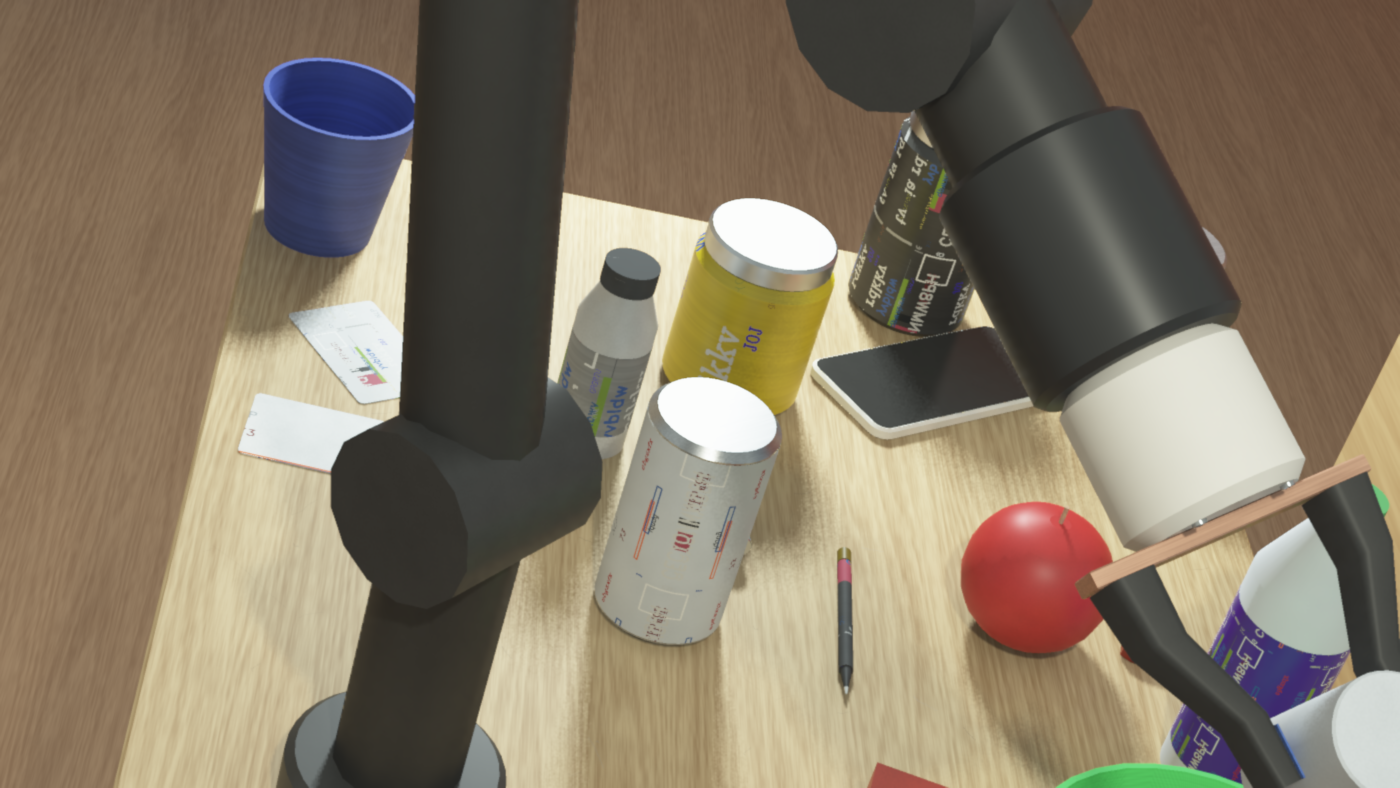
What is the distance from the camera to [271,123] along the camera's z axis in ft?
4.515

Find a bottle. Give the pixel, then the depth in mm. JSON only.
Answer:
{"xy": [613, 345], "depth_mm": 1282}

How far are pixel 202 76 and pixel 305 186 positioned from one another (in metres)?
1.531

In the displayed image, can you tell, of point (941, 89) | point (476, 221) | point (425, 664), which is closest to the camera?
point (941, 89)

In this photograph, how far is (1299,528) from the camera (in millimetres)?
1159

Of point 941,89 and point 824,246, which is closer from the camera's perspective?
point 941,89

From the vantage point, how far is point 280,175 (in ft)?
4.558

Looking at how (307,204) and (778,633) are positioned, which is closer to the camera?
(778,633)

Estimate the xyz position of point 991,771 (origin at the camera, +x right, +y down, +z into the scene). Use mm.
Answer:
(142, 184, 1199)

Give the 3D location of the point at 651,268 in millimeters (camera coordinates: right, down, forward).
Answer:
(-25, -65, 1280)

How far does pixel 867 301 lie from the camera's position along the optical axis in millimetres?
1507

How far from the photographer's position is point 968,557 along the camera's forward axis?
4.152 ft

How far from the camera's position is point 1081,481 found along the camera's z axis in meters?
1.429

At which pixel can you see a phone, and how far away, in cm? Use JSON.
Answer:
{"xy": [924, 382], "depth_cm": 145.7}

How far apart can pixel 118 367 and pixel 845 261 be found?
103.0 cm

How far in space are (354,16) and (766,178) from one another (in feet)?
1.830

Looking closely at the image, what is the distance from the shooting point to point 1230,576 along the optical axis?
4.554 ft

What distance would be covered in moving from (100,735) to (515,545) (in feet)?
3.665

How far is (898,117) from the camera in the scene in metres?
3.223
